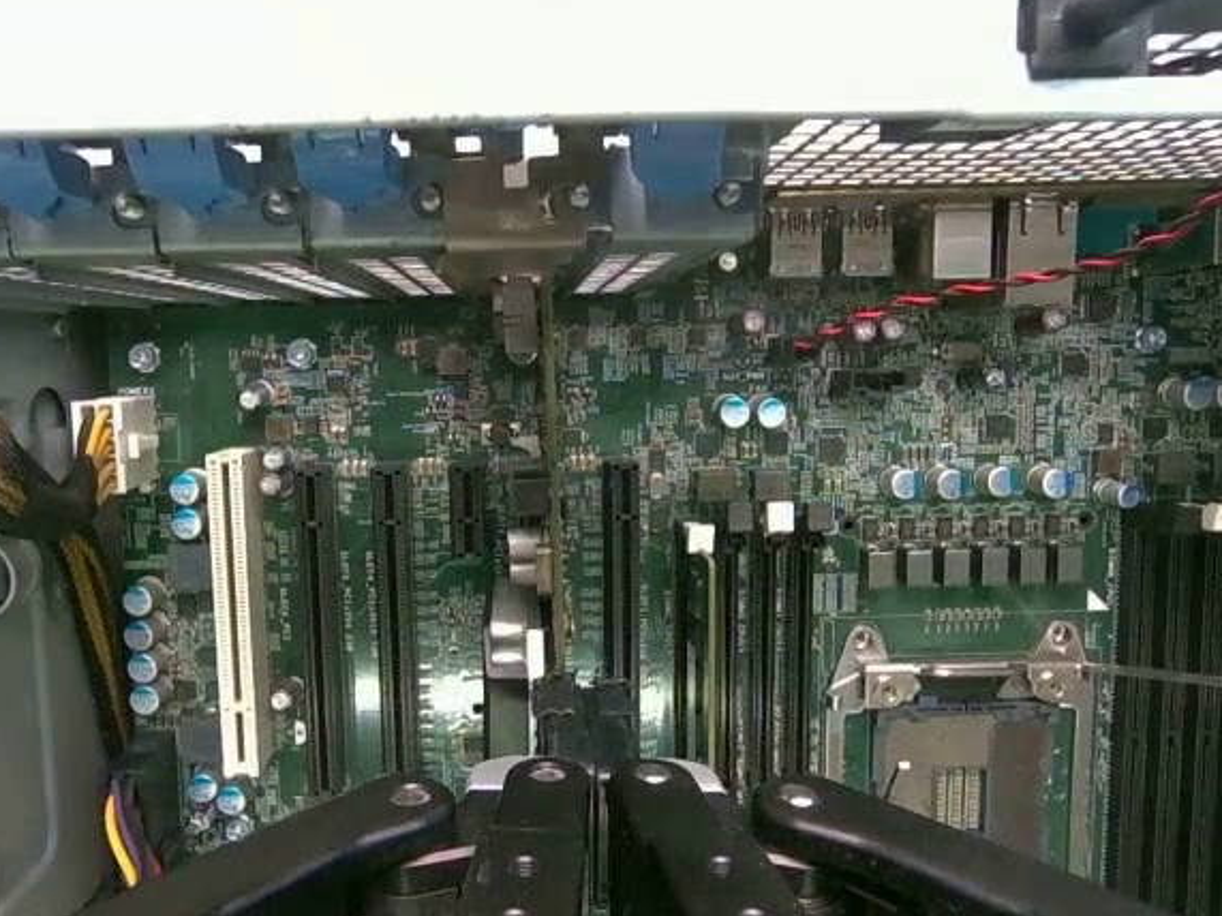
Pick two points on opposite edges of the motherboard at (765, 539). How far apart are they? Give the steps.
True size ≈ 27.8 cm
Opposite edges: (125, 519), (1139, 551)
Apparent size = √((1139 − 125)² + (551 − 519)²) = 1015 px
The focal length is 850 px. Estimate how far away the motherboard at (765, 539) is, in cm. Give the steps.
Depth = focal length × true size / apparent size = 850 × 27.8 / 1015 = 23.3 cm
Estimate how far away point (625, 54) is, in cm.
7.3
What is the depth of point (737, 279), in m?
0.222
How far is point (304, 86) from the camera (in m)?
0.072
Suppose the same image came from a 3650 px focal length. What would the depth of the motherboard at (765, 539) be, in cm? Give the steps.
Depth = focal length × true size / apparent size = 3650 × 27.8 / 1015 = 100.0 cm
